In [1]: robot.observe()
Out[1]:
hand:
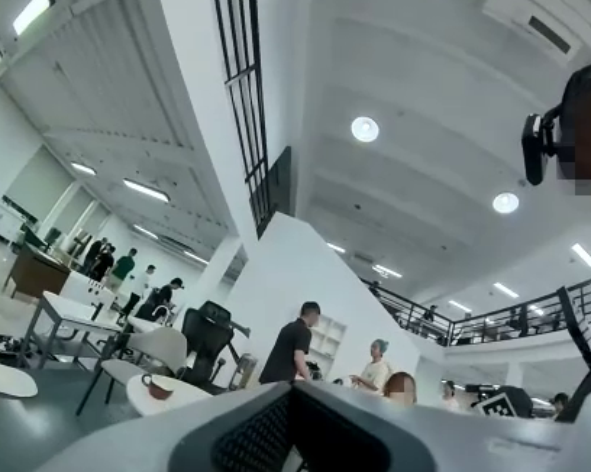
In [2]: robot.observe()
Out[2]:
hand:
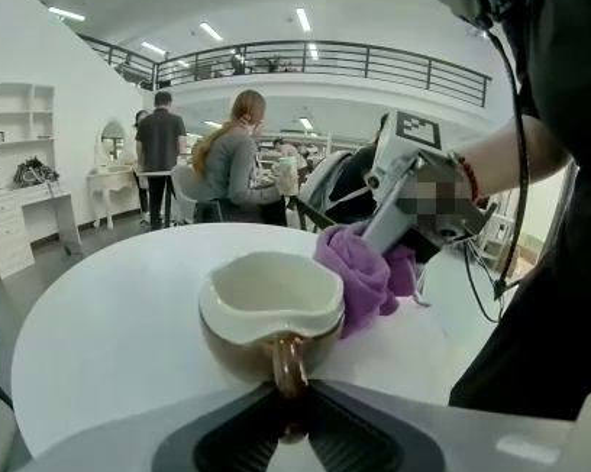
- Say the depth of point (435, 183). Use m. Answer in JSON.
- {"answer_m": 0.19}
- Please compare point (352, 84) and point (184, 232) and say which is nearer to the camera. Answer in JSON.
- {"answer": "point (184, 232)"}
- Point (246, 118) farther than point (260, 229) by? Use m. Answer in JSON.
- {"answer_m": 0.60}
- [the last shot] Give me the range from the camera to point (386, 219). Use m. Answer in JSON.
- {"answer_m": 0.20}
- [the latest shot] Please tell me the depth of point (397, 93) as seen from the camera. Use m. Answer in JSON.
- {"answer_m": 3.89}
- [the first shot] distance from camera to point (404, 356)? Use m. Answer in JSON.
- {"answer_m": 3.47}
